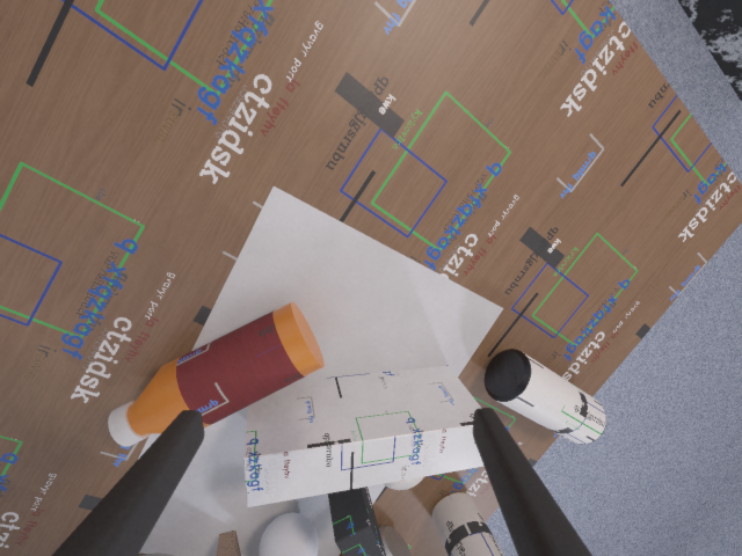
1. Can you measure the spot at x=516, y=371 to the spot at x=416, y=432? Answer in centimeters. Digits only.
12
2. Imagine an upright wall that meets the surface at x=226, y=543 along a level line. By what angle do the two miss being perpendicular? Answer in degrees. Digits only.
90
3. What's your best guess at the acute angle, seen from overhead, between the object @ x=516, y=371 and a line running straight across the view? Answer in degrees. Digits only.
36
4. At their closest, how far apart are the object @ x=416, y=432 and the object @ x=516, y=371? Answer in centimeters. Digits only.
3
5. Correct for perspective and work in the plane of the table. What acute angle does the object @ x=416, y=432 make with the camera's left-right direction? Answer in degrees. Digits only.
3
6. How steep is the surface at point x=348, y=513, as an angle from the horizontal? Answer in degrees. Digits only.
90
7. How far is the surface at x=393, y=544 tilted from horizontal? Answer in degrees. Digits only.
89
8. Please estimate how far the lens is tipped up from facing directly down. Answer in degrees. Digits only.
24
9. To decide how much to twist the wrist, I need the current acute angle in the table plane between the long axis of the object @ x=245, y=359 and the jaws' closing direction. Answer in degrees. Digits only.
23
